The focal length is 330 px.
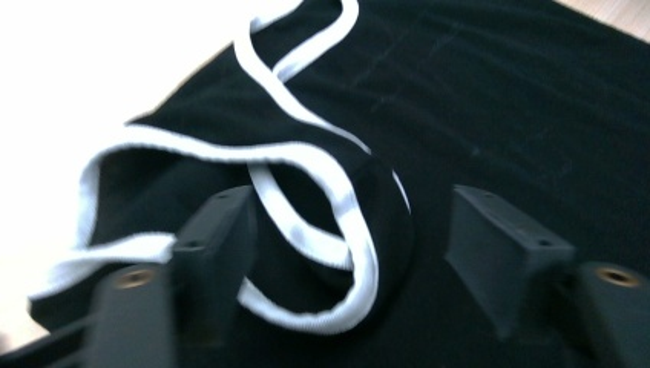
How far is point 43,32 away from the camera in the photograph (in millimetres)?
225

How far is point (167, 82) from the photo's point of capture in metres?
0.200

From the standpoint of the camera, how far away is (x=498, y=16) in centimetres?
23.5

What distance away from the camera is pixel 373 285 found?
0.128 metres

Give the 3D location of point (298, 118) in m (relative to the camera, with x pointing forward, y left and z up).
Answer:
(0.180, 0.015, 0.035)

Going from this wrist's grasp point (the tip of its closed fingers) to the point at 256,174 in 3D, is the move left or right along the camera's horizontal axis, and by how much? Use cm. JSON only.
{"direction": "left", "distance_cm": 4.2}

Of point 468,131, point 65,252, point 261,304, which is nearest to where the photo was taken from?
point 261,304

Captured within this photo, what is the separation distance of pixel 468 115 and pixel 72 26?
0.268 m

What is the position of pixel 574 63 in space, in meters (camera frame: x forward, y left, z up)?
(0.210, -0.158, 0.077)

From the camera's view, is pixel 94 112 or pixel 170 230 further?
pixel 94 112

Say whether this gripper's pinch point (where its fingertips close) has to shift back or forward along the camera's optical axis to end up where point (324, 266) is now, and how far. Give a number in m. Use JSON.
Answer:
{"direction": "forward", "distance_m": 0.026}

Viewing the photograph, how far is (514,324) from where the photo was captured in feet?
0.233

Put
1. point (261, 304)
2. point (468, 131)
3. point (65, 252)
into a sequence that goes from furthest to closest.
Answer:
1. point (468, 131)
2. point (65, 252)
3. point (261, 304)

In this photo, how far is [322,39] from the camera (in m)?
0.218

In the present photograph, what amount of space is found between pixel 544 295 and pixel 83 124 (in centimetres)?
21.9

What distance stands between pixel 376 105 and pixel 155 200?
0.403 ft

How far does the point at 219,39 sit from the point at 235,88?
0.184 feet

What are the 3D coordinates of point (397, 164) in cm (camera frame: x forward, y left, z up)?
(16.9, -3.7, 1.0)

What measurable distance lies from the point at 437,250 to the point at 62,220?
17.0 cm

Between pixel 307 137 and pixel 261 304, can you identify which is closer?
pixel 261 304

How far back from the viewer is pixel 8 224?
15.0cm

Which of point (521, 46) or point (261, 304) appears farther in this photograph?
point (521, 46)

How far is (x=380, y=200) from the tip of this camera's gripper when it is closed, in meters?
0.039

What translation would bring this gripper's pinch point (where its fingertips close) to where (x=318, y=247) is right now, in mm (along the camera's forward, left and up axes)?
(29, 13, -20)

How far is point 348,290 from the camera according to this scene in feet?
0.439

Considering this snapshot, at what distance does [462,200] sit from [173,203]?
4.62 inches

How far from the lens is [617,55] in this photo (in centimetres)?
21.3
